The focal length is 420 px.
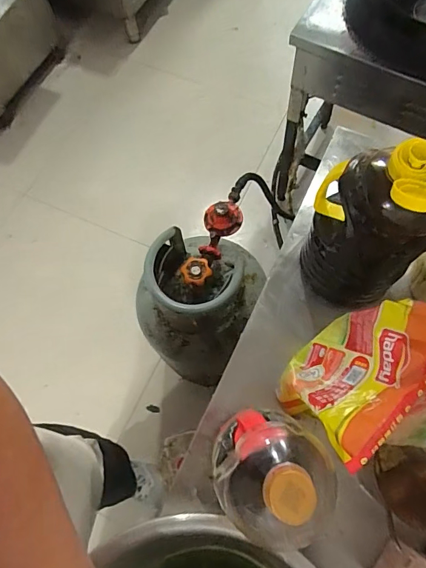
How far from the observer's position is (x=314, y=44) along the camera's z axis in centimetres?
77.9

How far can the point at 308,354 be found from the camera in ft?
1.75

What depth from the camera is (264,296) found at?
0.63 m

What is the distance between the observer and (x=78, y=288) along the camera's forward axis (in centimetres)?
144.3

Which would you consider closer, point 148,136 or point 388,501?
point 388,501

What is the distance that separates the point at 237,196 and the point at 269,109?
74.9 centimetres

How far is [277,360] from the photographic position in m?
0.61

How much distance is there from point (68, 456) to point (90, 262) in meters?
0.94

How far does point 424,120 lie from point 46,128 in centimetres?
124.9

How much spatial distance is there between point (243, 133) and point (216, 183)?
8.36 inches

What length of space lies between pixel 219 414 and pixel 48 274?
1052 millimetres

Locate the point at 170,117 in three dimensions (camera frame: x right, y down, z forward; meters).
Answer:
(-0.158, -0.628, 1.528)

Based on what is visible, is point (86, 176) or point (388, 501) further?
point (86, 176)

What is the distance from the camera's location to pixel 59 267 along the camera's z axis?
1455 mm

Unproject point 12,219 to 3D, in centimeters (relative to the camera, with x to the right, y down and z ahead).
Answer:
(-67.9, -22.4, 144.4)

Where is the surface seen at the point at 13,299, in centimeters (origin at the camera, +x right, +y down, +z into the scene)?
(-65.2, 4.5, 141.8)

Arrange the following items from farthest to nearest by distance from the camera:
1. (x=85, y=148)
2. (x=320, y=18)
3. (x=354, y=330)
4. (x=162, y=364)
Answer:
(x=85, y=148) > (x=162, y=364) > (x=320, y=18) > (x=354, y=330)

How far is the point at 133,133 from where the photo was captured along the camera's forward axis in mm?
1567

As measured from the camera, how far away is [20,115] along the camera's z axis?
145.6cm

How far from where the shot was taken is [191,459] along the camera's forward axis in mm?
576

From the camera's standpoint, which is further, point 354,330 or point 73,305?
point 73,305

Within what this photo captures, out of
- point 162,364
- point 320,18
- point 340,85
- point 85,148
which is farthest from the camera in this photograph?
point 85,148

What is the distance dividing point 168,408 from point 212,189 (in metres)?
0.75
